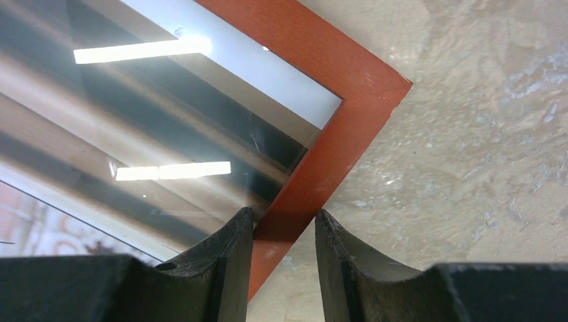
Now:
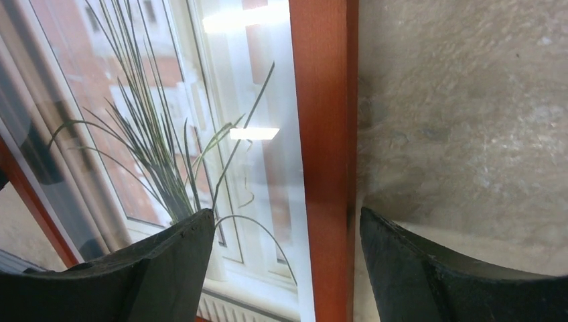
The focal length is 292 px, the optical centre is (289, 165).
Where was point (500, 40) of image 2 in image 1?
[404, 142]
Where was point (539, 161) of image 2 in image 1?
[430, 219]
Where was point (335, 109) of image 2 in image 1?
[292, 189]
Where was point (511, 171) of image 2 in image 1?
[414, 227]
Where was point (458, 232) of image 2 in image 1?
hidden
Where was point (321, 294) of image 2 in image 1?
out of view
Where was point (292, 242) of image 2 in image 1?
hidden
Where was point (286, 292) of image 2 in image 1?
out of view
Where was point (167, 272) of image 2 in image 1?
on the gripper
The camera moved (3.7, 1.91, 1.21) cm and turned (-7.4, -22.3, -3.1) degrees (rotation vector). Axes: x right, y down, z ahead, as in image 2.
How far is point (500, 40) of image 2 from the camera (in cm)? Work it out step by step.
Same point in image 1: (404, 142)
Lens distortion: small
With the camera's turn undone = (404, 142) rotated by (7.4, 22.3, 3.1) degrees = (577, 102)
Disparity in x = 577 − 500 = 77 px
Pixels from centre = 577 − 289 = 288 px
Depth = (focal length × move right − pixels from centre × move ahead) / disparity = (292 × 3.7 − 288 × 1.21) / 77 = (1080.4 − 348.48) / 77 = 731.92 / 77 = 9.5 cm
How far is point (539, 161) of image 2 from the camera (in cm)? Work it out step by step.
Same point in image 1: (430, 219)
Lens distortion: small
With the camera's turn undone = (430, 219) rotated by (7.4, 22.3, 3.1) degrees = (605, 205)
Disparity in x = 605 − 539 = 66 px
Pixels from centre = 605 − 289 = 316 px
Depth = (focal length × move right − pixels from centre × move ahead) / disparity = (292 × 3.7 − 316 × 1.21) / 66 = (1080.4 − 382.36) / 66 = 698.04 / 66 = 10.6 cm
